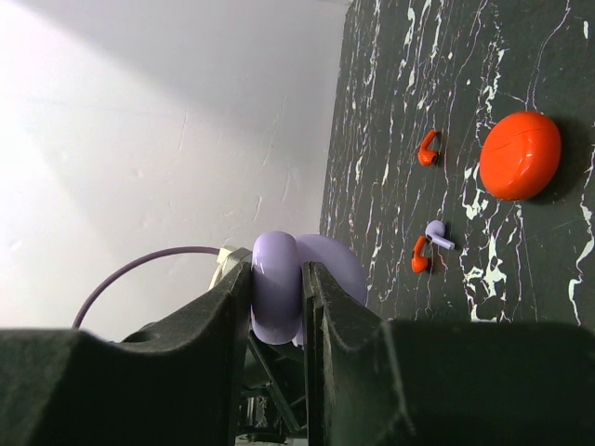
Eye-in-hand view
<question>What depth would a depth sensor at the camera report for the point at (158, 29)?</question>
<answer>76.8 centimetres</answer>
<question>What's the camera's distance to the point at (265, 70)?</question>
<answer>80.6 centimetres</answer>
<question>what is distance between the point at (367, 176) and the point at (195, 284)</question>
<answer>51.8 centimetres</answer>
